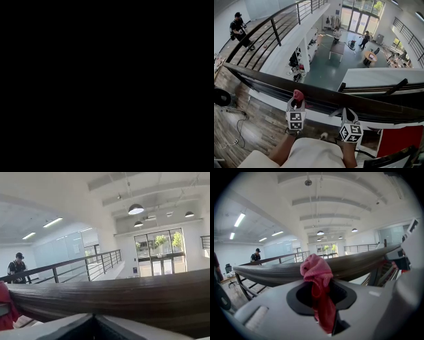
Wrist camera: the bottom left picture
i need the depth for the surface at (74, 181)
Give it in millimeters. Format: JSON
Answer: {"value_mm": 2703}
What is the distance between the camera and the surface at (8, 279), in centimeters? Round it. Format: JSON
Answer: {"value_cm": 99}
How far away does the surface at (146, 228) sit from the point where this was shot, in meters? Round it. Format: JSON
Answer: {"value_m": 6.60}
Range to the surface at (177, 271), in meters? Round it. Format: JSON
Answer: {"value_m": 6.79}
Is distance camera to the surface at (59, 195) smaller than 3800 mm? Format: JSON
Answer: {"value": true}
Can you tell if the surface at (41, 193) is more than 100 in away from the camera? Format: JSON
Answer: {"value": false}
